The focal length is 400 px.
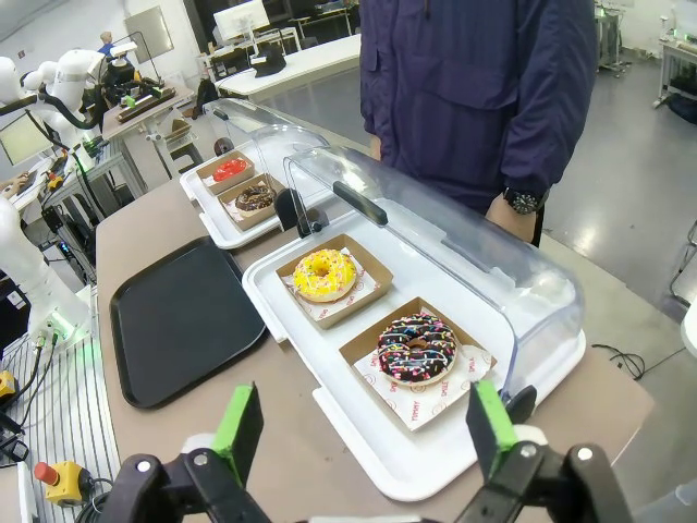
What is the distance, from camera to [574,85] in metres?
0.410

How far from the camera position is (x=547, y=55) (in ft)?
1.313

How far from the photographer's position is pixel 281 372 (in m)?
0.525

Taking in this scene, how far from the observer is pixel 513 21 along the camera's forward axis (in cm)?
41.0

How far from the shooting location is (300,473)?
41.2 centimetres

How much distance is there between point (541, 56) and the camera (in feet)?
1.338

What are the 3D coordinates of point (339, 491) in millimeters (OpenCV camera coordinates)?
(-4, 233, 382)

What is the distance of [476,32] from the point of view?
1.487 feet

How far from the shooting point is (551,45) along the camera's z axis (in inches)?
15.33

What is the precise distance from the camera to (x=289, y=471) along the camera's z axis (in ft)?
1.372

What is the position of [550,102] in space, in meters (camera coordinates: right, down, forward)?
(0.269, -0.221, 0.433)
